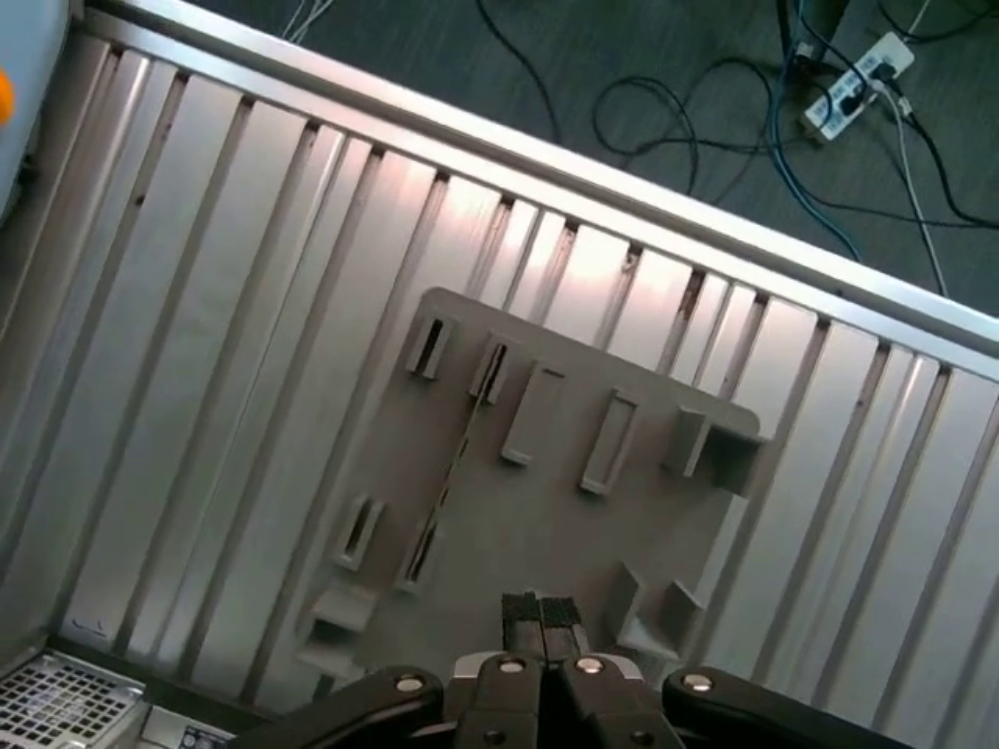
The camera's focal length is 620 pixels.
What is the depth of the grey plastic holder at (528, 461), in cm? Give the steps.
Real span ≈ 20.3 cm
Edge pixels: (351, 468), (702, 607)
Apparent span = √((702 - 351)² + (607 - 468)²) = 378 px
Distance from the camera = focal length × real span / apparent span = 620 × 20.3 / 378 = 33.3 cm
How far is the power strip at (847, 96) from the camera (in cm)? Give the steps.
Real span ≈ 23.9 cm
Edge pixels: (812, 131), (903, 43)
Apparent span = √((903 - 812)² + (131 - 43)²) = 127 px
Distance from the camera = focal length × real span / apparent span = 620 × 23.9 / 127 = 116.7 cm
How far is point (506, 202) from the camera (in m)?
0.363
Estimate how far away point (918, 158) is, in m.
1.192
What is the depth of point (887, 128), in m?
1.189
